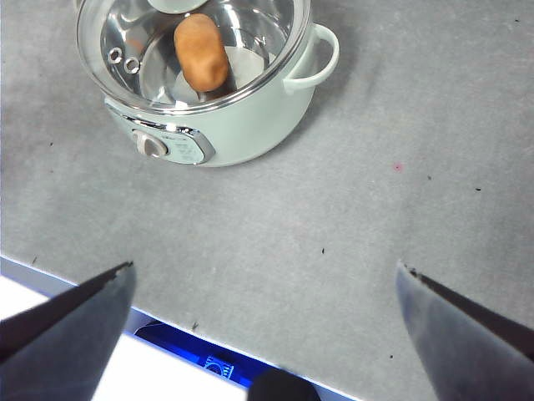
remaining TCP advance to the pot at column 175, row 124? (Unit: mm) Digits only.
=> 246
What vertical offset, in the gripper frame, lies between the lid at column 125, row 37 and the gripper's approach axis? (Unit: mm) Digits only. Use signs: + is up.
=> 88
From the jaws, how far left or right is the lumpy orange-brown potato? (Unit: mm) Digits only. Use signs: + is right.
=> -75
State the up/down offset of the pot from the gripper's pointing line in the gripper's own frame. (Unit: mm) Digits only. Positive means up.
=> 9
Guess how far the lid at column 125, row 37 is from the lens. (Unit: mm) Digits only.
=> 419
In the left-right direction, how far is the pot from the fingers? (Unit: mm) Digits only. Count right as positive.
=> -93
